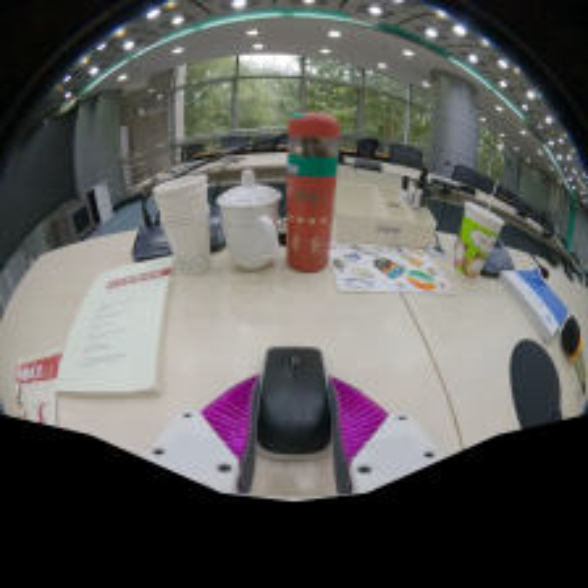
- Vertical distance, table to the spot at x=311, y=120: 21.4 cm
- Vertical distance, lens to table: 19.4 cm
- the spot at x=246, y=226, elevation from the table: 7.8 cm
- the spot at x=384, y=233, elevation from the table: 2.7 cm
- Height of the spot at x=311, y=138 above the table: 18.9 cm
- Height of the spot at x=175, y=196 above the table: 12.9 cm
